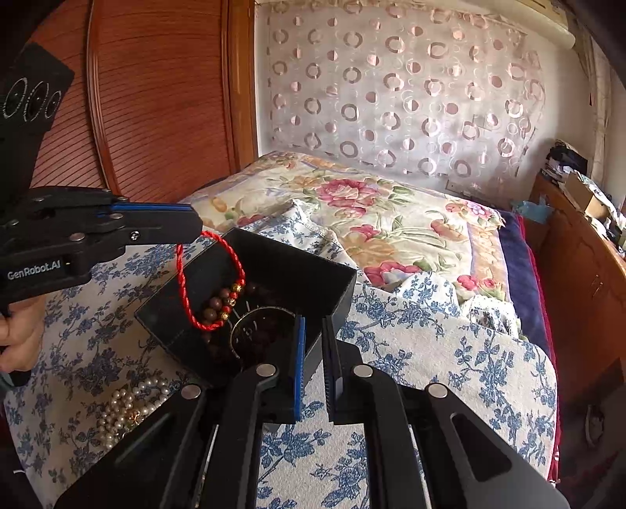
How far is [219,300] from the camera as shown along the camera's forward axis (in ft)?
0.71

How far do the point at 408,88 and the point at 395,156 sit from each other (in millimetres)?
583

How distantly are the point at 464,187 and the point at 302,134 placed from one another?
144.1 cm

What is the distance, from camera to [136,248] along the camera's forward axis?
0.30 metres

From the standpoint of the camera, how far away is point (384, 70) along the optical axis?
1.29 meters

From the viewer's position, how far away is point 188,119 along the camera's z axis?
2.769ft

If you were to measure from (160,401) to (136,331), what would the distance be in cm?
9.1

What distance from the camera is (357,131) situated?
1.71 metres

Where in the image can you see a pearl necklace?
[121,407]

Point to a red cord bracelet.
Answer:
[182,275]

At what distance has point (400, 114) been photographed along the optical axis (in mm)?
1477

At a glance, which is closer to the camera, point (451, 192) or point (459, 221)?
point (459, 221)

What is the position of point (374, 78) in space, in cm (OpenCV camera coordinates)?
(46.8, -139.2, 136.9)

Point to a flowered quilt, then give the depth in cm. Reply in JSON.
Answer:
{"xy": [371, 219], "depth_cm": 87.8}

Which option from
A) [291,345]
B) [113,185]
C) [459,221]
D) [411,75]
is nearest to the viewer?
[291,345]

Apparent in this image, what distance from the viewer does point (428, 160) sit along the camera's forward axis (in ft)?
5.28

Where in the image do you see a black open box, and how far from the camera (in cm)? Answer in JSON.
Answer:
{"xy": [293, 255], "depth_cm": 20.0}

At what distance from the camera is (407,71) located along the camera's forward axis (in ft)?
4.04

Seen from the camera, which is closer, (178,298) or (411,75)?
(178,298)

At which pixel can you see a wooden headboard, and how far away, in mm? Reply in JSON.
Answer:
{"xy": [156, 98], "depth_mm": 642}

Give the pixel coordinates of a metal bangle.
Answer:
[242,321]

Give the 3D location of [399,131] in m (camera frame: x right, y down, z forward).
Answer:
(0.676, -1.021, 1.566)

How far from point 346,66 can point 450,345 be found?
1.99 m
